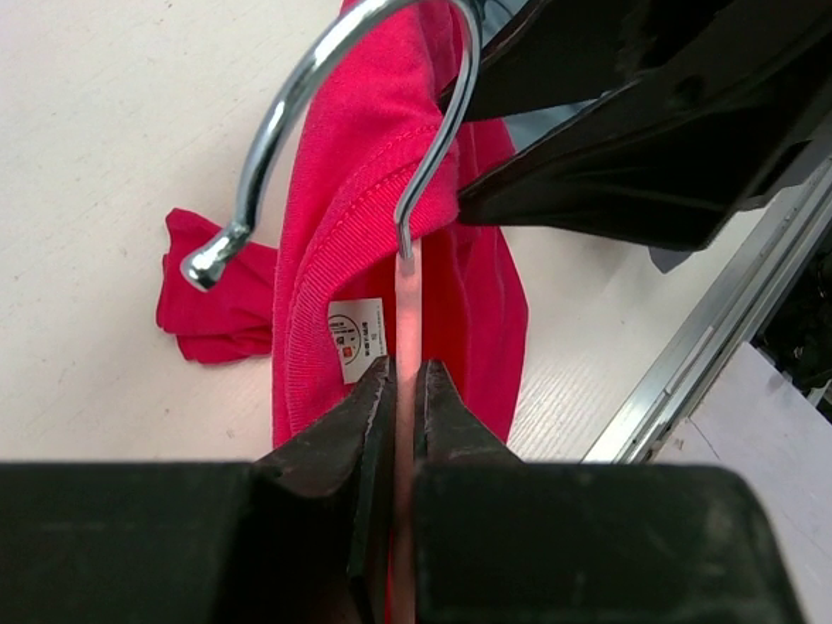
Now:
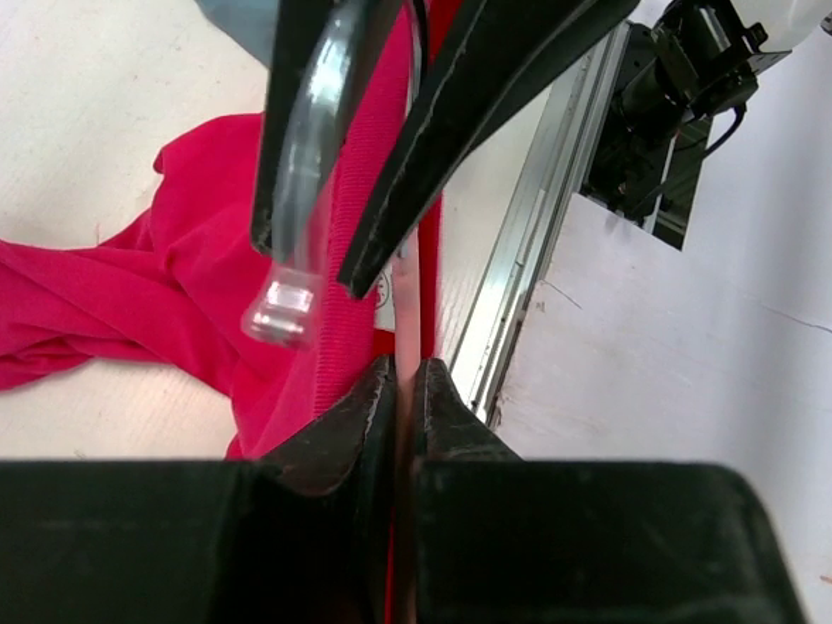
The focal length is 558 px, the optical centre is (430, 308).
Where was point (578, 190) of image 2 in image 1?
[749, 339]
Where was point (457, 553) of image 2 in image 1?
on the gripper
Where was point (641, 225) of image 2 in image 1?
[806, 395]
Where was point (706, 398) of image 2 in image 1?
[830, 601]
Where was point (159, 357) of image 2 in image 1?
hidden
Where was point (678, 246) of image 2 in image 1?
out of view
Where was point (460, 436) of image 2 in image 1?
on the gripper
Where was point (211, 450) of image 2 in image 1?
hidden
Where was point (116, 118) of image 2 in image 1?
hidden
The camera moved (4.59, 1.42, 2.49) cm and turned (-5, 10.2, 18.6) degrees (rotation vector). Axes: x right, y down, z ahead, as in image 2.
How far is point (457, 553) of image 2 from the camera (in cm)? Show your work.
Match in image 1: it moves with the camera, so can't triangulate
Depth by eye ≈ 3.2 cm
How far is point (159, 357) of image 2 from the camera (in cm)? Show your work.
Match in image 1: hidden, so can't triangulate
Depth by eye ≈ 35.4 cm
